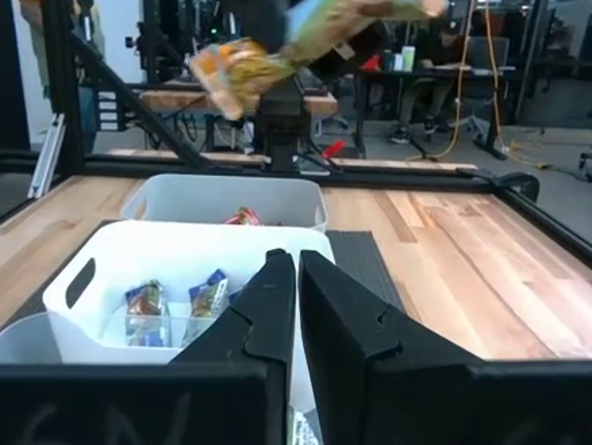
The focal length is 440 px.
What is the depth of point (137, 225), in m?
0.383
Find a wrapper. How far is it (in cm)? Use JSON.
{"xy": [146, 302], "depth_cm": 37.4}
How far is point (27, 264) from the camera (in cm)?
47.2
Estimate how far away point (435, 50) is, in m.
4.004
